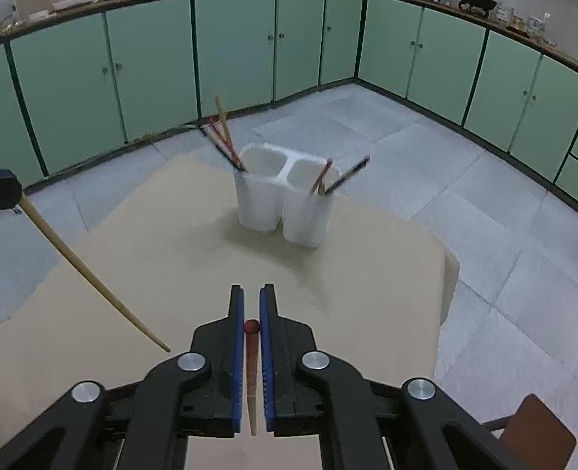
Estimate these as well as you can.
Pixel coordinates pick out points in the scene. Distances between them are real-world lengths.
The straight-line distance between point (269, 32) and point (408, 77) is 1.06 metres.
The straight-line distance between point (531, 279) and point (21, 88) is 2.29 metres.
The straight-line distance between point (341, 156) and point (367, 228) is 1.17 metres.
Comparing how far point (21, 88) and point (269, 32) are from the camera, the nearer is point (21, 88).
